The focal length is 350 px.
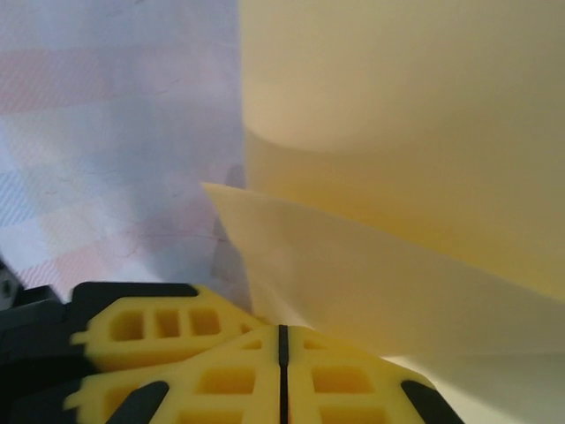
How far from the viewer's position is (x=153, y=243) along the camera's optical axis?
16.4 cm

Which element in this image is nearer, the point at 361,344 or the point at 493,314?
the point at 493,314

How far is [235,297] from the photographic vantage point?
5.24 inches

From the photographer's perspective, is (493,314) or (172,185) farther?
(172,185)

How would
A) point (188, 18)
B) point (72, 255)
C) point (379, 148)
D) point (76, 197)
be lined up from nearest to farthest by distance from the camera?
point (379, 148) < point (188, 18) < point (76, 197) < point (72, 255)

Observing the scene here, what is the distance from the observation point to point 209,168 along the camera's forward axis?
0.376 feet

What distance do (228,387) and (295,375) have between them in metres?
0.016

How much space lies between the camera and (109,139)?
15.4 cm

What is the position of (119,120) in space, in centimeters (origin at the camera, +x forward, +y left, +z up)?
(14.2, 6.5, 3.8)

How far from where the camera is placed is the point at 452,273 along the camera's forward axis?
0.072m

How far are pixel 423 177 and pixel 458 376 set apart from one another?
4.8 centimetres

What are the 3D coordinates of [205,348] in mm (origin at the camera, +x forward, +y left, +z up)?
(101, 21, -39)

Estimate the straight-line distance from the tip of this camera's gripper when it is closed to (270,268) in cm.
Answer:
2.5

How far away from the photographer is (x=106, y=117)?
0.148 meters

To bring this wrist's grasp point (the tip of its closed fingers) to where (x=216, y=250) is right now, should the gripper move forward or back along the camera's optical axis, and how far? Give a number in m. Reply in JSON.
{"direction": "forward", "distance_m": 0.037}

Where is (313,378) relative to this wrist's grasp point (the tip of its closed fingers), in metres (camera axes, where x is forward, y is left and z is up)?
(-0.025, -0.005, 0.003)

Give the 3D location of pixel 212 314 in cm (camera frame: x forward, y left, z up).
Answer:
(11.5, 2.2, -3.4)

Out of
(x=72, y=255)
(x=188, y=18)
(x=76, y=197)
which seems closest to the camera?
(x=188, y=18)

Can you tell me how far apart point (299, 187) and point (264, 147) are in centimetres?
1.5

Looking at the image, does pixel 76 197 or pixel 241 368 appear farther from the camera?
pixel 76 197

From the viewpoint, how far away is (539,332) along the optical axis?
2.55 inches

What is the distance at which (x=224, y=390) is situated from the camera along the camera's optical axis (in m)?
0.071

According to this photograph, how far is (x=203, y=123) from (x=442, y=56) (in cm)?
7.1

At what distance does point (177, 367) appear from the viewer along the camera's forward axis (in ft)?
0.221

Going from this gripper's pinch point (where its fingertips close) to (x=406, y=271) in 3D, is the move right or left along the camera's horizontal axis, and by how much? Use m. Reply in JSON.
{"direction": "right", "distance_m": 0.028}

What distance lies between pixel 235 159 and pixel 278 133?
2.0cm

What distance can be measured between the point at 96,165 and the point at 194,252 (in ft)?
0.255
